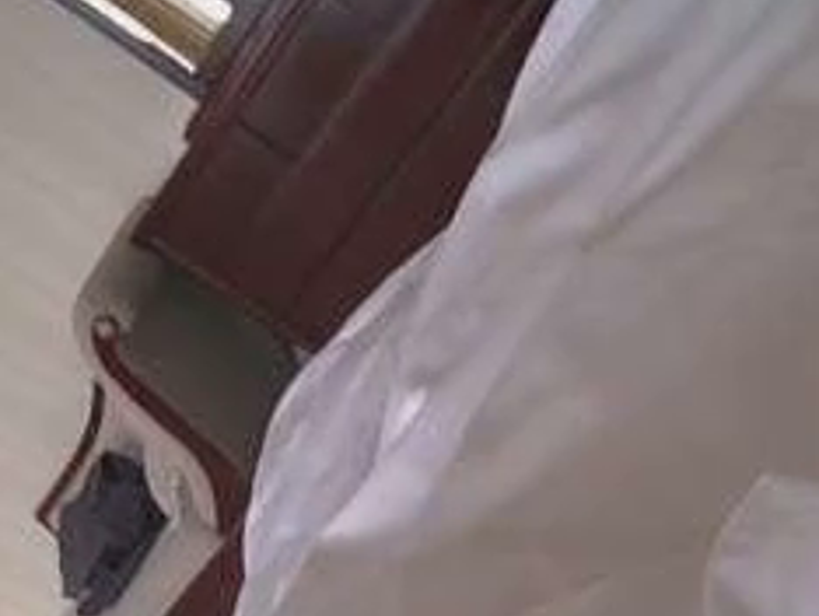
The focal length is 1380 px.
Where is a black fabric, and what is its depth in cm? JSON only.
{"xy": [110, 526], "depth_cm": 358.0}
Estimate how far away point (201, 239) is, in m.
3.236
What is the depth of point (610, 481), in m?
0.567
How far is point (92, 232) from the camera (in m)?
3.727
